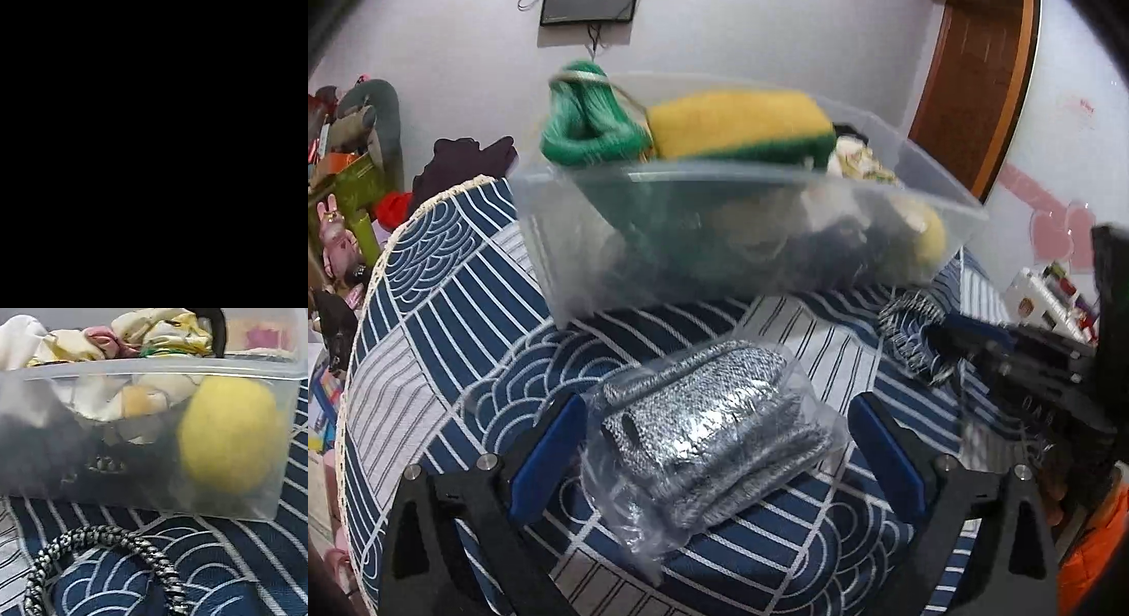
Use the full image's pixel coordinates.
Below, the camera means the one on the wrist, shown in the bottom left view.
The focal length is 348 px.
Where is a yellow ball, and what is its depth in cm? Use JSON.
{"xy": [230, 440], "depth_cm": 10.7}
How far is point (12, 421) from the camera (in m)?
0.117
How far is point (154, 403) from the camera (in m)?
0.100
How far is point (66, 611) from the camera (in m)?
0.124
